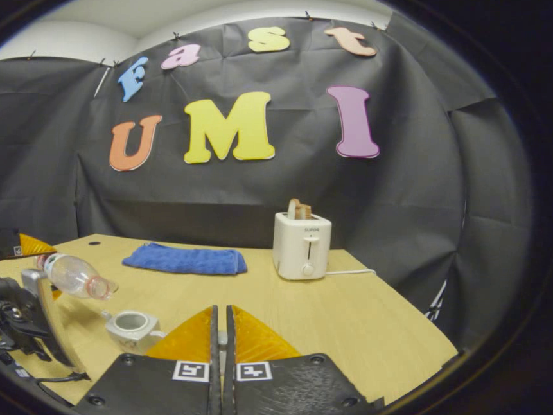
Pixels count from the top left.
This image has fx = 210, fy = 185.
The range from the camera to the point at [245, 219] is 790 millimeters.
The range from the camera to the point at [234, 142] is 775 millimeters.
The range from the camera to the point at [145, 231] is 872 millimeters.
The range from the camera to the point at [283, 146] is 742 millimeters.
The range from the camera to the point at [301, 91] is 719 millimeters.
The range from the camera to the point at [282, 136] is 740 millimeters.
